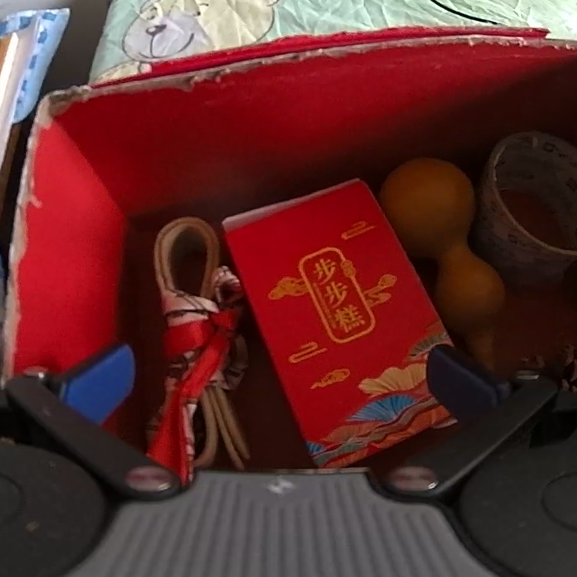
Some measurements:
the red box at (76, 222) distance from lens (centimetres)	19.2
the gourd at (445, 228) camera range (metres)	0.229
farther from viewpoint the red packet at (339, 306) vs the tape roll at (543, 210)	tape roll
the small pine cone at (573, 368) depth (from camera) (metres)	0.184
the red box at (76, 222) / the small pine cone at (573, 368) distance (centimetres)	24.9
